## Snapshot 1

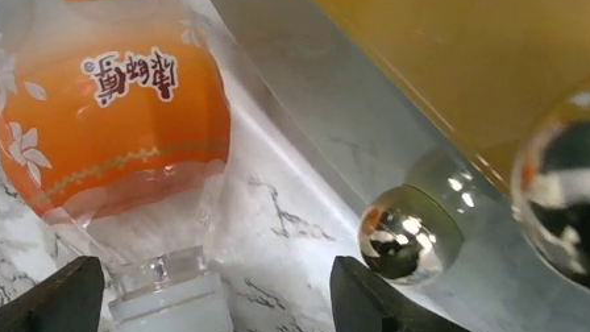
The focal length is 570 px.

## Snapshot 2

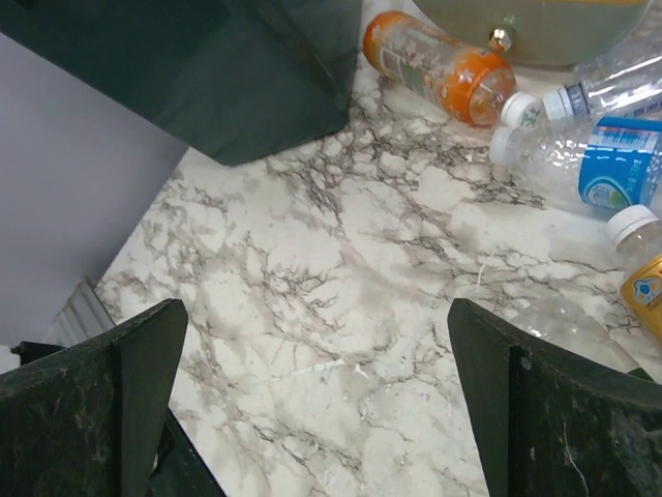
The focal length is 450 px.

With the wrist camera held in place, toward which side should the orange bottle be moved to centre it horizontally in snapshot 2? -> Left
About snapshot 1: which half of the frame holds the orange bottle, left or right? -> Left
